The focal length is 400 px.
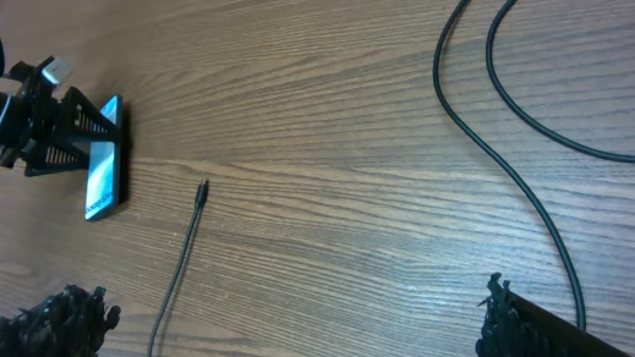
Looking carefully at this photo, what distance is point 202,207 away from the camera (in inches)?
16.58

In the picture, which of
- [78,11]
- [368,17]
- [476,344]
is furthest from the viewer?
[78,11]

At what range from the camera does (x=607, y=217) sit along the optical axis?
0.888 feet

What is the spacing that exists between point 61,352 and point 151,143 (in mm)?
445

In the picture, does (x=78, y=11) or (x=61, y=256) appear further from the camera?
(x=78, y=11)

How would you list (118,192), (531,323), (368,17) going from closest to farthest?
(531,323)
(368,17)
(118,192)

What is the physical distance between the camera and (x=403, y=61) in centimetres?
36.6

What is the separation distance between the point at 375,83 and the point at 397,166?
0.281 ft

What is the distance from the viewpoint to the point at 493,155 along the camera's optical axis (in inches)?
11.29

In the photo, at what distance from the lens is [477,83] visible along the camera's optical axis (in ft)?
1.086

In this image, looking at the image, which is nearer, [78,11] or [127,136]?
[127,136]

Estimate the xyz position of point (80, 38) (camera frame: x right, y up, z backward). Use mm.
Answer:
(-405, 239, -644)

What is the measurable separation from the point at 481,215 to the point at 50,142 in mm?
433

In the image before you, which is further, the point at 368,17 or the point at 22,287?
the point at 22,287

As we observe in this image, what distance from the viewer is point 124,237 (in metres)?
0.462

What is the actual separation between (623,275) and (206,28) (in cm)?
48.7

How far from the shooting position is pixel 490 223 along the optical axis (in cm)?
30.0

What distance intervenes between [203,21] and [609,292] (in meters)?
0.501

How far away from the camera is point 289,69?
42.2 cm

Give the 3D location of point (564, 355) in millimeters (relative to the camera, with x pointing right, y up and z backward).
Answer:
(43, -31, -72)

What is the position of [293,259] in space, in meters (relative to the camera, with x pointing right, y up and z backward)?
(-0.023, -0.073, -0.359)

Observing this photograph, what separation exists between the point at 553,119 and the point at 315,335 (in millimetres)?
250

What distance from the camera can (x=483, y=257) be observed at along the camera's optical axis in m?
0.295
